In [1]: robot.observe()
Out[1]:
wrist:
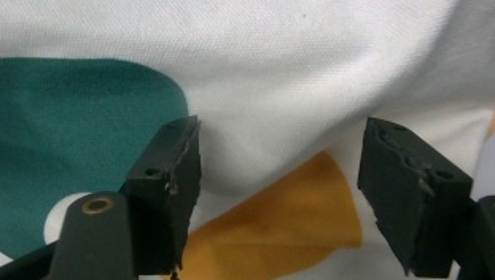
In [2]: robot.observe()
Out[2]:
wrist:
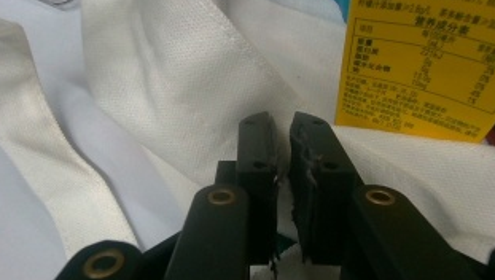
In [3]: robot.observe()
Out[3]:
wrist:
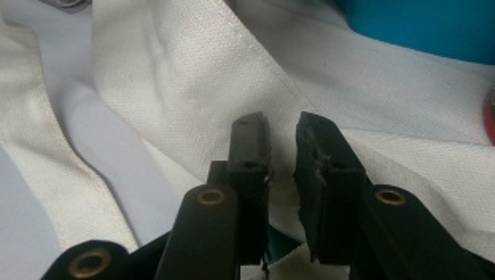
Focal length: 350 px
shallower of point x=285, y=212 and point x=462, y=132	Point x=285, y=212.
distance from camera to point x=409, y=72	15.1 cm.
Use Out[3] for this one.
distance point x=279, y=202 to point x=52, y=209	8.9 cm.
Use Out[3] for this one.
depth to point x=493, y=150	10.1 cm.
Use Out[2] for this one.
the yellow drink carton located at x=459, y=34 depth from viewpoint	7.6 cm.
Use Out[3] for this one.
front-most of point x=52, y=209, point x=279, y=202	Point x=279, y=202.
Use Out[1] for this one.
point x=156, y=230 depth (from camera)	7.5 cm.
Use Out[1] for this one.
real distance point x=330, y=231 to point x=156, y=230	9.5 cm.
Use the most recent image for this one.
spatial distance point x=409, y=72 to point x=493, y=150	6.0 cm.
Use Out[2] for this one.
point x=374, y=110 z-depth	10.7 cm.
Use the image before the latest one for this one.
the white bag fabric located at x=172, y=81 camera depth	10.3 cm.
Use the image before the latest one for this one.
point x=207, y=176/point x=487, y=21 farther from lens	Point x=207, y=176.
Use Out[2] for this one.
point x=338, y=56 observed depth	15.9 cm.
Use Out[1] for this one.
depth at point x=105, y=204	7.0 cm.
